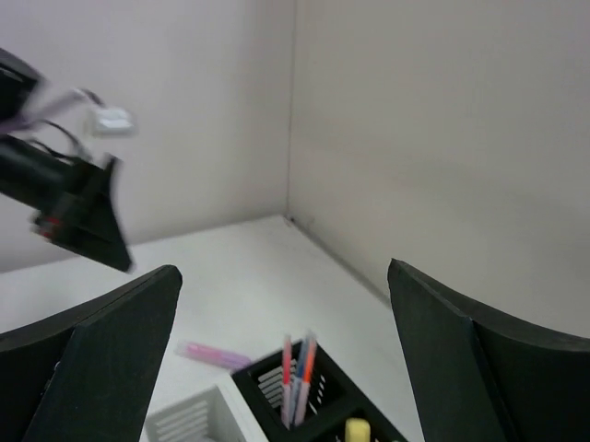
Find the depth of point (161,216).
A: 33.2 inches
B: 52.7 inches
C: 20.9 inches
A
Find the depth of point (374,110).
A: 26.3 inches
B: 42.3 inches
A
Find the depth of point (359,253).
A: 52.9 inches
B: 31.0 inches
B
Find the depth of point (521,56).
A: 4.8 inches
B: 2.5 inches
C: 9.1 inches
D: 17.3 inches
D
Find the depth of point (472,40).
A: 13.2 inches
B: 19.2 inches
B
